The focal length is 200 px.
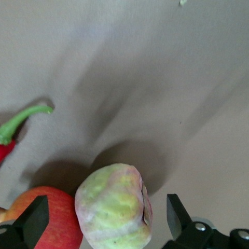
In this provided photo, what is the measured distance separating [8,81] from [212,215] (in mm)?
264

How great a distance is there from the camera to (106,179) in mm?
170

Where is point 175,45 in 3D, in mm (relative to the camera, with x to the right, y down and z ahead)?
(43, -66, 167)

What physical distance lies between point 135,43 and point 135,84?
0.034 meters

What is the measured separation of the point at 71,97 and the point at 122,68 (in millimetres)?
53

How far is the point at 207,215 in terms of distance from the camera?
24.3 cm

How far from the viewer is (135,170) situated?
0.611ft

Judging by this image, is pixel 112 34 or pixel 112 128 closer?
pixel 112 34

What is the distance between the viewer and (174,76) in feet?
0.582

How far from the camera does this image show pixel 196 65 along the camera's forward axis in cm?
17.5

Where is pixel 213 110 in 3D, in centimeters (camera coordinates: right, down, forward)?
(8.5, -1.3, 19.2)

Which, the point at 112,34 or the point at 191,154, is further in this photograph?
the point at 191,154

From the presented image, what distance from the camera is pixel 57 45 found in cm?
16.2

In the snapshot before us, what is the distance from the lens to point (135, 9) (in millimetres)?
155

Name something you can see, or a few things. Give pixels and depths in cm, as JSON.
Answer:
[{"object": "yellow-green fruit", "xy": [112, 207], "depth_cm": 15.5}, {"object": "red-orange fruit", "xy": [52, 217], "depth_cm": 16.2}]

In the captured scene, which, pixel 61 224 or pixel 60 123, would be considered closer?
pixel 61 224

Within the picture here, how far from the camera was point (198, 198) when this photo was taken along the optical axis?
0.762 ft

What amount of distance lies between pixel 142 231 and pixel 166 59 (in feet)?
0.468
